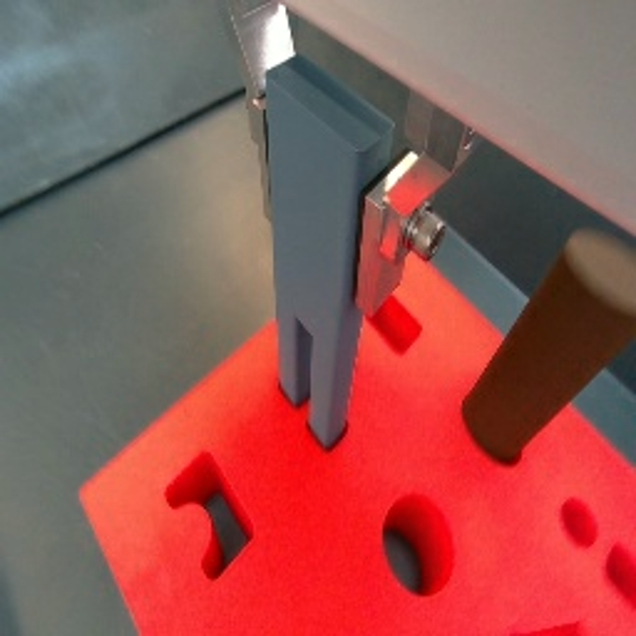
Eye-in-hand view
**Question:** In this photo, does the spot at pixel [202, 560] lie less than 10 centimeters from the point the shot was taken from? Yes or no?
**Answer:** no

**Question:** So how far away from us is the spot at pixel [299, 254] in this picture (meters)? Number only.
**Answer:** 0.146

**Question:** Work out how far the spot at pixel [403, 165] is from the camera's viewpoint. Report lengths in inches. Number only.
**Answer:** 4.1

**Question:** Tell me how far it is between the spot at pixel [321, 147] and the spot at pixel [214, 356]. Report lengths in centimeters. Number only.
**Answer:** 19.6

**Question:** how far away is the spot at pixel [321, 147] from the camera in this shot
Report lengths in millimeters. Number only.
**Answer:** 110

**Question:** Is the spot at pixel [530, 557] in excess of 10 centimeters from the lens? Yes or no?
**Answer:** yes

